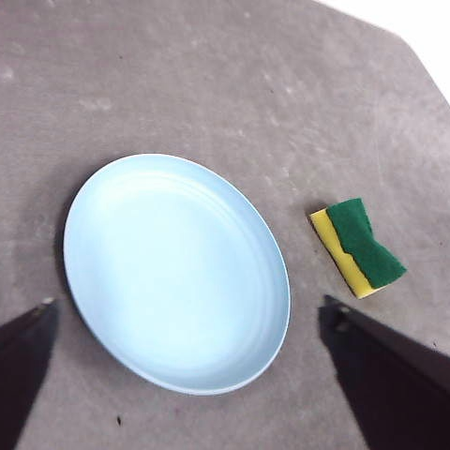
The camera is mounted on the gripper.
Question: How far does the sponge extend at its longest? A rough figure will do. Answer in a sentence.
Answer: It comes to about 10 cm.

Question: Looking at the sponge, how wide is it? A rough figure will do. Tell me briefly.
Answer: Close to 5 cm.

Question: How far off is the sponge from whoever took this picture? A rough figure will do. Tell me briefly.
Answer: Depth: 45 cm.

